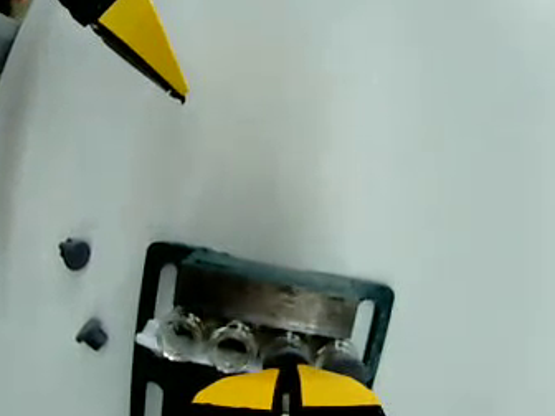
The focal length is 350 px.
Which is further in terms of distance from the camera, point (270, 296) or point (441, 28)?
point (441, 28)

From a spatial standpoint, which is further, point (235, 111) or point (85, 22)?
point (235, 111)

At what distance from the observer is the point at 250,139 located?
0.193 meters

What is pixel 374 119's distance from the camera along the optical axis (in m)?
0.194

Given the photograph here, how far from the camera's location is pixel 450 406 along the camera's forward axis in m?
0.184

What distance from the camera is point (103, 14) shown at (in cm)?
10.0

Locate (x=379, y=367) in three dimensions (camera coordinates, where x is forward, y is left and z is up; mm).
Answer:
(185, -60, -94)

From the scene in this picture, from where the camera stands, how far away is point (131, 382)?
0.180 m

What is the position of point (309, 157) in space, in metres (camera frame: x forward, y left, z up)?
(0.192, -0.018, 0.028)

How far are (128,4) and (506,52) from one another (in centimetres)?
24.5

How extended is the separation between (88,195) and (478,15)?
0.296 meters

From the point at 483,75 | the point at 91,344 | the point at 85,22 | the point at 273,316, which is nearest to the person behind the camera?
the point at 85,22

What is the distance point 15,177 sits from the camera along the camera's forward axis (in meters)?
0.191

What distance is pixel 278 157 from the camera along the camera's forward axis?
192 mm

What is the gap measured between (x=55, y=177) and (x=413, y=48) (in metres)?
0.244

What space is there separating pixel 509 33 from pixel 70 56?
1.057ft

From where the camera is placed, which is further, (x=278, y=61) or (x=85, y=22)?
(x=278, y=61)

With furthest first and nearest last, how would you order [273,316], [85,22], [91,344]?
1. [91,344]
2. [273,316]
3. [85,22]

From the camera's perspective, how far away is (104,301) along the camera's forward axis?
0.187 meters

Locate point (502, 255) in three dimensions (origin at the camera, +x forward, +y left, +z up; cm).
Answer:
(19.0, -14.4, -3.1)

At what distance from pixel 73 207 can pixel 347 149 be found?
168 millimetres

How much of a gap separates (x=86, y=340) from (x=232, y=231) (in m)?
0.109

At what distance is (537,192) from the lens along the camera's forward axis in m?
0.192
